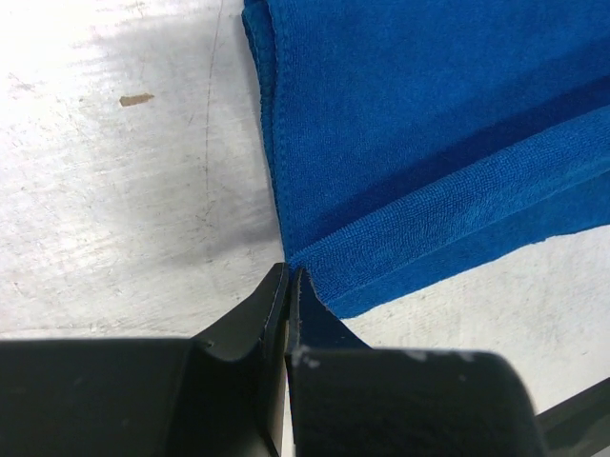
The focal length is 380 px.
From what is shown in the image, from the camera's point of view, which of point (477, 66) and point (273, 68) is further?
point (477, 66)

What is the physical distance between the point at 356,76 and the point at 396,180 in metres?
0.054

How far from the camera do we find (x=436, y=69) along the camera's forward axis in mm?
175

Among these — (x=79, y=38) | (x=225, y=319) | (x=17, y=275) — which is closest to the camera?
(x=225, y=319)

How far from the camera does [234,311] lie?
0.096 meters

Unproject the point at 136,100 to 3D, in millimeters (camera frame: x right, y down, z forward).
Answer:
(-64, -51, 144)

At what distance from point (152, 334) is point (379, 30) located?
0.176m

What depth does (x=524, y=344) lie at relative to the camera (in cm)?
30.0

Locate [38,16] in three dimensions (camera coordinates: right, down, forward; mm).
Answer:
(-89, -73, 125)

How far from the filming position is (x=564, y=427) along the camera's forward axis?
383mm

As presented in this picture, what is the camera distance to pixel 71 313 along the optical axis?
167 millimetres

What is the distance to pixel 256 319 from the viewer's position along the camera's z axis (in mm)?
90

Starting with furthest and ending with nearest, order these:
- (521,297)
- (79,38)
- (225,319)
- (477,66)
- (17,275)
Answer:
(521,297)
(477,66)
(17,275)
(79,38)
(225,319)

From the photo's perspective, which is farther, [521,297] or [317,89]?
[521,297]

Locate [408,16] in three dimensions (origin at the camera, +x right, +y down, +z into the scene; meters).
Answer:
(0.046, -0.095, 0.162)

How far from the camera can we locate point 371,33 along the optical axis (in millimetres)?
160

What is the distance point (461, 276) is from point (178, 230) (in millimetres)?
179

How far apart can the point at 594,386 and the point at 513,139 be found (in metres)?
0.321

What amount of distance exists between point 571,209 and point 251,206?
20.9 centimetres

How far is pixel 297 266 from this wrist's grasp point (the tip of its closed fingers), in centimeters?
0.7

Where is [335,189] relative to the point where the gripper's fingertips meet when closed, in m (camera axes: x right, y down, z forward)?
(0.020, -0.038, 0.031)

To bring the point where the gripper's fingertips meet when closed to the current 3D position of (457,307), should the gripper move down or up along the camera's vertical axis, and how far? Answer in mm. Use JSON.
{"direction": "down", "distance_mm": 33}

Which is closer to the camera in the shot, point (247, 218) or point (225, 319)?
point (225, 319)

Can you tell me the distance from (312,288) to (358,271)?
0.177ft

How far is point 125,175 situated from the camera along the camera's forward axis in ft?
0.501

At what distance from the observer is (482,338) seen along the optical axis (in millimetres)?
277

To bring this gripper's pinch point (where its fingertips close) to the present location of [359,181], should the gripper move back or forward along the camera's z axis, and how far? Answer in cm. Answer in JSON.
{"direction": "forward", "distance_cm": 3.3}
